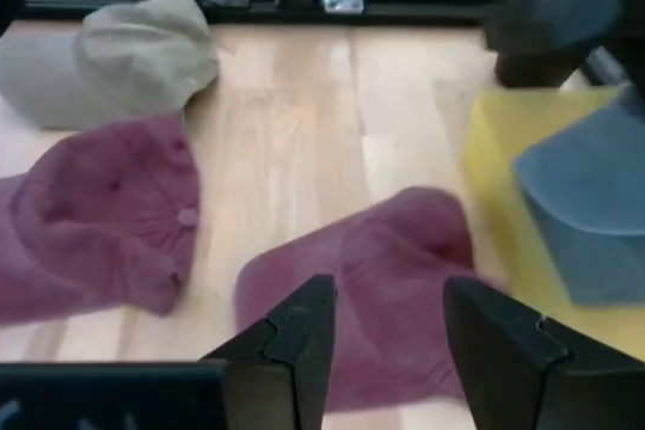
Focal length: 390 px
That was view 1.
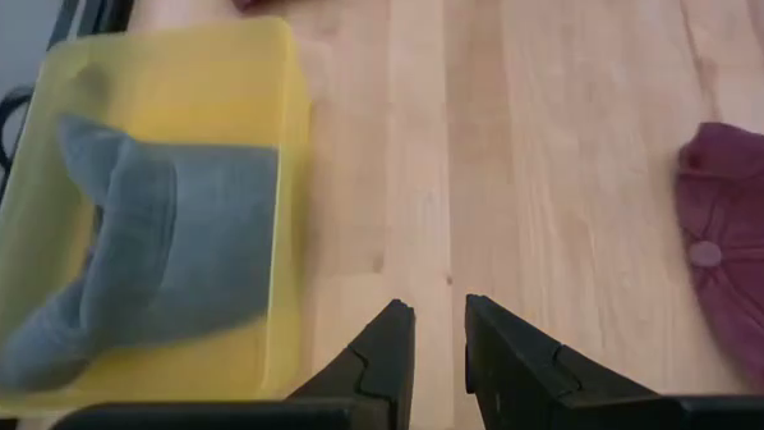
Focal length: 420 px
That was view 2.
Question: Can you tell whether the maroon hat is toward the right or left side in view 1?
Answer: left

